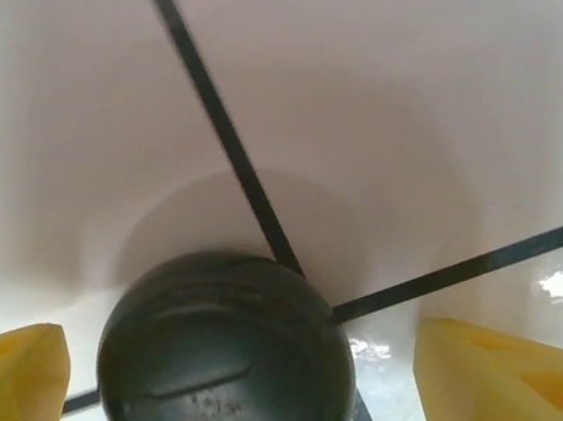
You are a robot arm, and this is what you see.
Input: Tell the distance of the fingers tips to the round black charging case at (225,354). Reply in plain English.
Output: From the end effector fingertips to the round black charging case at (225,354) it is 0.9 centimeters.
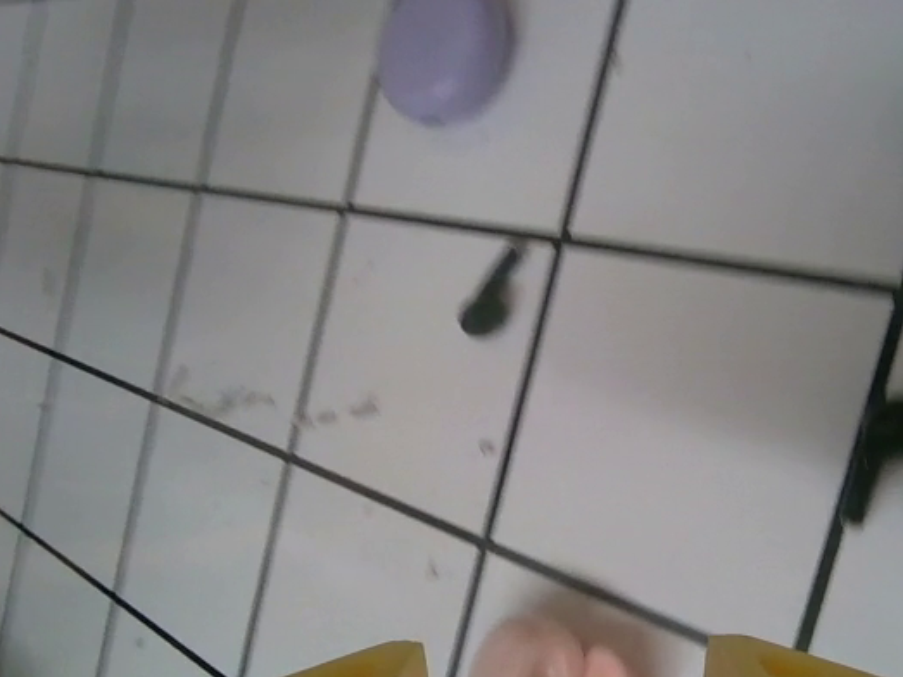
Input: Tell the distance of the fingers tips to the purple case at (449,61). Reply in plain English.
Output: From the end effector fingertips to the purple case at (449,61) it is 20.1 centimeters.
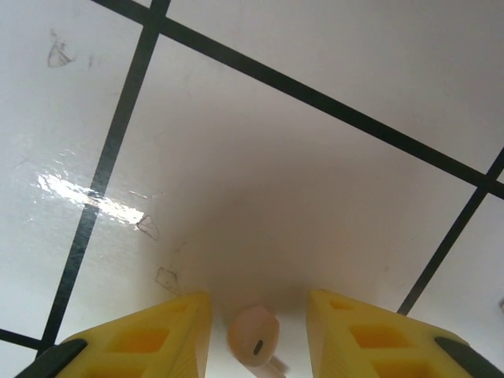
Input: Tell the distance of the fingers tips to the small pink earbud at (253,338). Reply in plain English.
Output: From the end effector fingertips to the small pink earbud at (253,338) it is 0.9 centimeters.
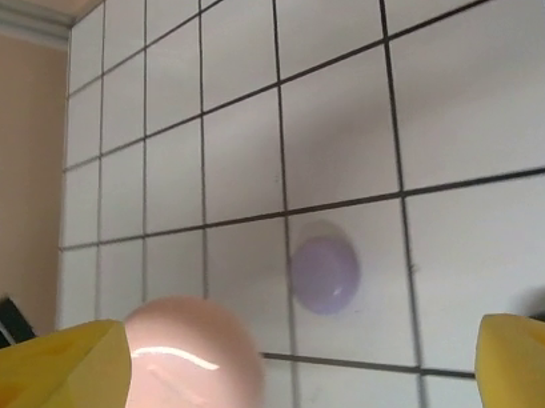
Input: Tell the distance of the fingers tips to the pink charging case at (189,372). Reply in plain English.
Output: From the end effector fingertips to the pink charging case at (189,372) it is 6.6 centimeters.
